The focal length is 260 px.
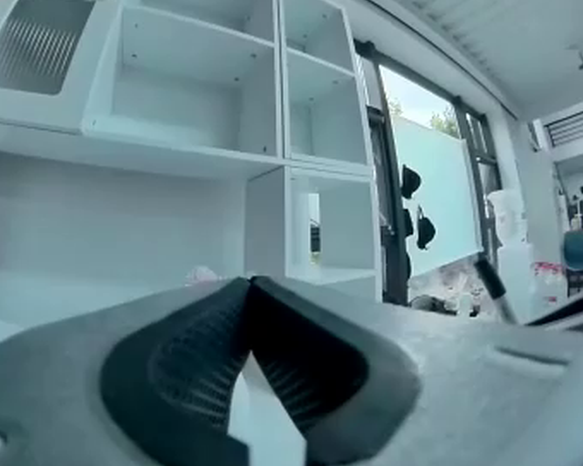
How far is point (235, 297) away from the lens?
0.108m

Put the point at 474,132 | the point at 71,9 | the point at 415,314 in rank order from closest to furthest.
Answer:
the point at 415,314
the point at 71,9
the point at 474,132

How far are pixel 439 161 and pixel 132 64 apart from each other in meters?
2.577

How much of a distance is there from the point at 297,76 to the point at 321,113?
185 mm

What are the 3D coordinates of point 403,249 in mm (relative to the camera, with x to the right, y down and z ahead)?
(746, 130, 1745)

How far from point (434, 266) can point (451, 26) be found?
2226 millimetres

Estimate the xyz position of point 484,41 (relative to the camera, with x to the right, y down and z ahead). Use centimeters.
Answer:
(218.7, -183.5, 198.9)

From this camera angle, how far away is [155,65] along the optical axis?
563 mm

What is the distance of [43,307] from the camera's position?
0.519 m

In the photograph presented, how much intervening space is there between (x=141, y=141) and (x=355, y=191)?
0.571 metres

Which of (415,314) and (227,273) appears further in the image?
(227,273)

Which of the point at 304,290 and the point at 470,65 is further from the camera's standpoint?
the point at 470,65

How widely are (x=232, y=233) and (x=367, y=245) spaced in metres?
0.397

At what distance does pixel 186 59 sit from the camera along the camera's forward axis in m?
0.553

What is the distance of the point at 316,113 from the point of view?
0.858 metres

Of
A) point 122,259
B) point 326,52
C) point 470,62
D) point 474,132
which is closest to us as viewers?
point 122,259

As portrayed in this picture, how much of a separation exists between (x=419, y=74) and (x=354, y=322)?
115.63 inches

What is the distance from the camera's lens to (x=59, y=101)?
0.289 metres

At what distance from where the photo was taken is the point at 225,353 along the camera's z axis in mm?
106

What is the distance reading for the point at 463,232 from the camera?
8.253 feet

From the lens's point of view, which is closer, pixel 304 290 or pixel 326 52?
pixel 304 290

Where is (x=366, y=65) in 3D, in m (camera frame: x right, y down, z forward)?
(0.642, -1.280, 1.753)

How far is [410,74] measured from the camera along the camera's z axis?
2.122 m
